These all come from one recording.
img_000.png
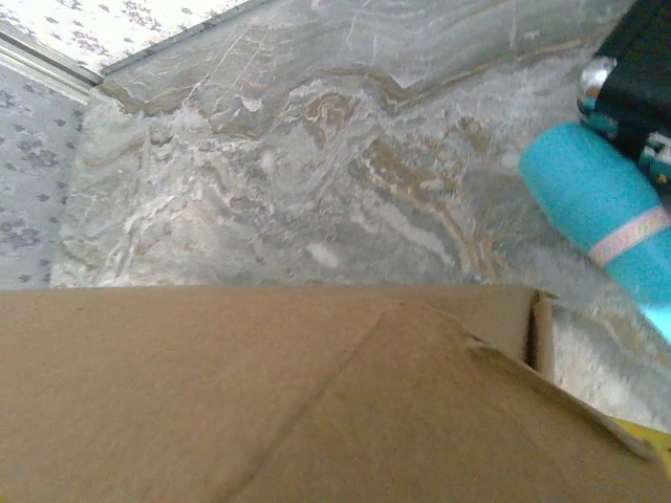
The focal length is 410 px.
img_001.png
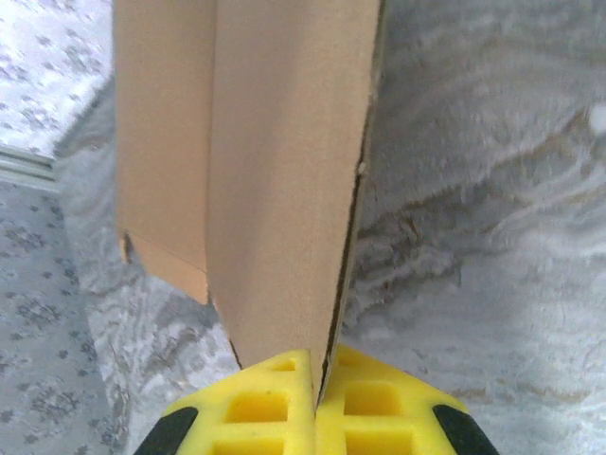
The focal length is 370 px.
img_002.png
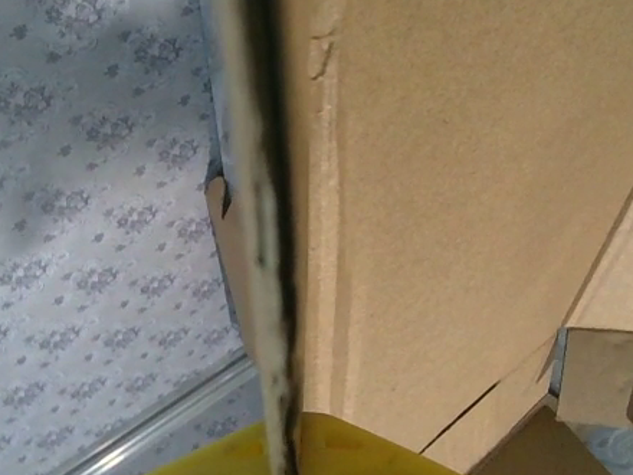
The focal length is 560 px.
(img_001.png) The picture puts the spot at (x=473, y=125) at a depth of 0.259 meters.
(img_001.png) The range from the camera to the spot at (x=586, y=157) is 0.223 meters.
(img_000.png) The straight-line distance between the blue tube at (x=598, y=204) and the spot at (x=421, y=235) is 0.109 meters.
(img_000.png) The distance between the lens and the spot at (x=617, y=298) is 0.213 meters.
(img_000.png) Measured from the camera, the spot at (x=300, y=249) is 0.329 meters away.
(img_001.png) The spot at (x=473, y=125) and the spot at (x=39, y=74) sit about 0.530 meters from each other.
